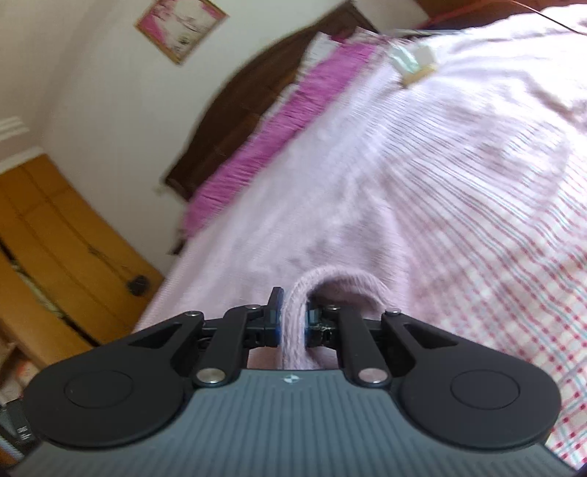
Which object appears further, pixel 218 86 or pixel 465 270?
pixel 218 86

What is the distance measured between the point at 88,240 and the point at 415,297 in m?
2.92

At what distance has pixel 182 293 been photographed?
0.80 metres

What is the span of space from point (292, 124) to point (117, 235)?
2.27 meters

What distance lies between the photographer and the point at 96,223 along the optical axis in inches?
92.58

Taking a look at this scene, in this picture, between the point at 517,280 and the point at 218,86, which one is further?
the point at 218,86

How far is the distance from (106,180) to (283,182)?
243.8 centimetres

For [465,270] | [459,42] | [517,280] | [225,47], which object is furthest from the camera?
[225,47]

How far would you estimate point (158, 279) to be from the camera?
2675 millimetres

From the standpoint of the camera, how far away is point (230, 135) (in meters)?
2.00

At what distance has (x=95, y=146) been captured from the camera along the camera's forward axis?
2.10m

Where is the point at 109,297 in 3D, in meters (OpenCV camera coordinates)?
(-1.683, 0.603, 2.036)

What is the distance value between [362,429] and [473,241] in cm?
13.9

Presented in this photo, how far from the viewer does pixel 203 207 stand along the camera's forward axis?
1624 millimetres

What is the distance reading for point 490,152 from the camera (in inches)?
6.86

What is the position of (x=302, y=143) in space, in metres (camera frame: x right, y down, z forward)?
(0.034, -0.350, 1.060)

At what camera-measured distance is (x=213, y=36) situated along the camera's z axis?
5.596 feet
